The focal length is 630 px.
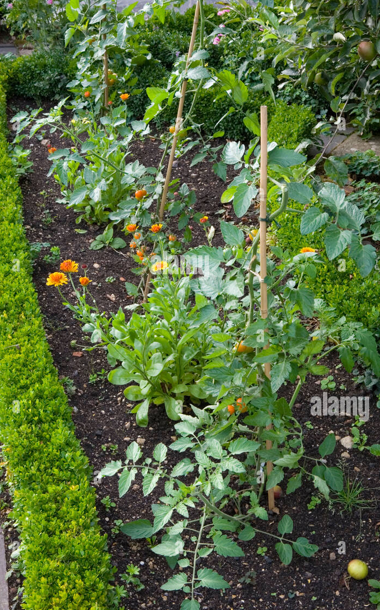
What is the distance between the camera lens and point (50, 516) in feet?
7.08

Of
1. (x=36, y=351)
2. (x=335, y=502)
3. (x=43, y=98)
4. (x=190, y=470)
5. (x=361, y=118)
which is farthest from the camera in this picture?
(x=43, y=98)

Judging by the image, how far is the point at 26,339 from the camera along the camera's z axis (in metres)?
2.83

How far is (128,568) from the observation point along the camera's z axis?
6.99 feet

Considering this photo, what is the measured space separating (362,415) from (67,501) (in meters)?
1.25

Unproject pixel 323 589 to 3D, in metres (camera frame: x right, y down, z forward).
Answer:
(0.43, 0.92, 2.08)

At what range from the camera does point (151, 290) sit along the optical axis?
127 inches

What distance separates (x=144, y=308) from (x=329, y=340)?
90 cm

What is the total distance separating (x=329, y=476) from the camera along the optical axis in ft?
6.89

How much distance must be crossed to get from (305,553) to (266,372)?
60cm

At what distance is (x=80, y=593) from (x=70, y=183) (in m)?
2.83

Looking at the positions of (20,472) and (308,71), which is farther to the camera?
(308,71)

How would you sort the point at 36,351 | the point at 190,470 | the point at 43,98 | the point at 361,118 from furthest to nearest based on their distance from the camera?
the point at 43,98, the point at 361,118, the point at 36,351, the point at 190,470

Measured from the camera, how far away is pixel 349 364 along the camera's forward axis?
2072mm

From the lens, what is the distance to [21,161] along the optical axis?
14.5ft

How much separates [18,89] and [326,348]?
3.83 metres

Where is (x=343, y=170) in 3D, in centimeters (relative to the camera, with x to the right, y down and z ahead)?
(54, -47, 223)

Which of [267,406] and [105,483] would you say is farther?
[105,483]

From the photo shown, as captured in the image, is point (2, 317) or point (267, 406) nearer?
point (267, 406)

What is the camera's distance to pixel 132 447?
6.68 ft

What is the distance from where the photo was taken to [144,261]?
10.1ft

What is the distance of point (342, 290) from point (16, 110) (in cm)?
346

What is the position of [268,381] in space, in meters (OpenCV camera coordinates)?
(0.25, 0.24, 2.04)
